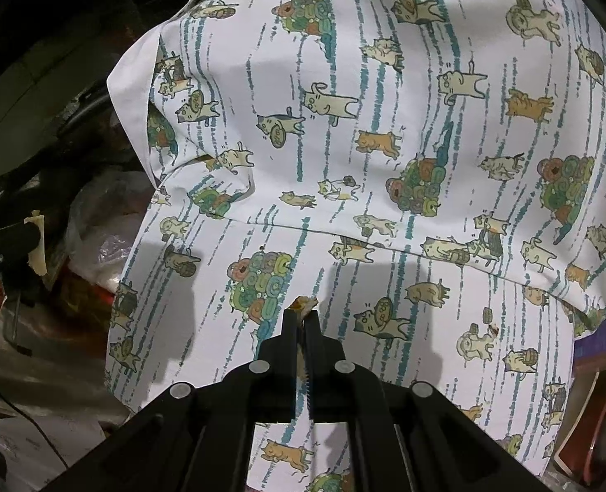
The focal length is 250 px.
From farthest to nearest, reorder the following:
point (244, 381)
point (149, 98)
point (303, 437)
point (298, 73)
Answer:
point (149, 98) > point (298, 73) > point (303, 437) > point (244, 381)

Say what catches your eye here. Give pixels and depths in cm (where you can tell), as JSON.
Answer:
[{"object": "brownish scrap", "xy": [303, 304]}, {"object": "pale scrap", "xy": [38, 259]}, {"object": "cat-print cloth", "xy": [379, 142], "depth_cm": 21.9}]

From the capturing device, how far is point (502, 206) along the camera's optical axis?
0.192 m

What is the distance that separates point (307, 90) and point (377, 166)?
100mm

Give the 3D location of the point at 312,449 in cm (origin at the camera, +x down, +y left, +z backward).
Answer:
(17.3, -0.9, -16.4)

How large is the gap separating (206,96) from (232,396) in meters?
0.282

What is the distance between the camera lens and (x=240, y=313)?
235 mm

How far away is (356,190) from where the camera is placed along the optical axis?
27.1 centimetres

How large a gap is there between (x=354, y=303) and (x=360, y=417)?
0.178 meters

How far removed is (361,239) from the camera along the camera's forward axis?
249 mm

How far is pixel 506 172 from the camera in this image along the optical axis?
16.2 centimetres

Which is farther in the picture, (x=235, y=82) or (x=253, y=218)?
(x=253, y=218)

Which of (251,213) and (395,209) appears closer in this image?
(395,209)

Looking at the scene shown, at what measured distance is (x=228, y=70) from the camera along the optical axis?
0.649ft

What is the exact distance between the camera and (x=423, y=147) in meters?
0.198

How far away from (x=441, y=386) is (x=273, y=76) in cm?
32.1

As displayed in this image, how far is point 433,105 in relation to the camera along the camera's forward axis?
17.3cm

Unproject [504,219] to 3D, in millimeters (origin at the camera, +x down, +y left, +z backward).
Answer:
(-29, -209, -201)
